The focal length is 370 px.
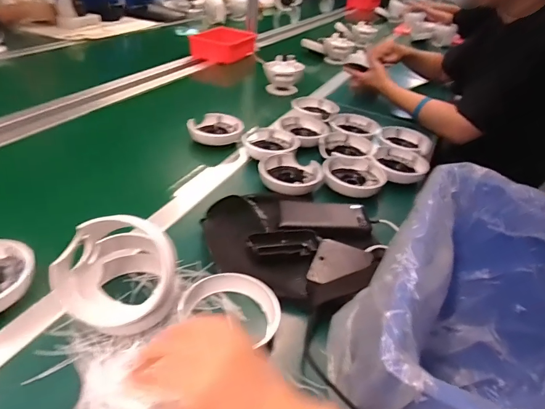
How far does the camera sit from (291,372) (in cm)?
43.2

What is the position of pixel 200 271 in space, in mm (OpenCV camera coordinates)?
(-101, 94, 522)

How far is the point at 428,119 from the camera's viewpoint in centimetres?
105.1

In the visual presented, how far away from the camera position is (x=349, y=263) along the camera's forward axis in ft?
1.642

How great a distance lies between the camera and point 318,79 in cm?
159.5

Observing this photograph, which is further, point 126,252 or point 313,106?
point 313,106

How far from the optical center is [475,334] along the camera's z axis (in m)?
0.598

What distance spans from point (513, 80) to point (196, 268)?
1.272 m

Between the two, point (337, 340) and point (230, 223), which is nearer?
point (337, 340)

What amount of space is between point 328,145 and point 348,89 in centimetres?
46.5

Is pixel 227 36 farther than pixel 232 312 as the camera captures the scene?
Yes

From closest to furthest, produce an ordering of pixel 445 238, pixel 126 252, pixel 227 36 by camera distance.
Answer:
pixel 445 238 → pixel 126 252 → pixel 227 36

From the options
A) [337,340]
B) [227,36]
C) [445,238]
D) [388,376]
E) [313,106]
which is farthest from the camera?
[227,36]

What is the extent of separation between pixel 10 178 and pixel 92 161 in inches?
9.70

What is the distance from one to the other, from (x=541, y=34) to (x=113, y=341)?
138.5cm

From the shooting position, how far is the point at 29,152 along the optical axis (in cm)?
107.0

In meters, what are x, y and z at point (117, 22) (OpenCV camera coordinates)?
(-0.719, -0.845, 1.716)

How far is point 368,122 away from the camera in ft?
3.048

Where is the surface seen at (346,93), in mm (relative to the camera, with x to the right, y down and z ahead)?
(245, -365, 1220)

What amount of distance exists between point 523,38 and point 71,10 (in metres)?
1.691

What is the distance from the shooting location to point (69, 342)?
1.385ft

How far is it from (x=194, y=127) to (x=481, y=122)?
3.897 ft

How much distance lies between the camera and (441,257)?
44.0cm
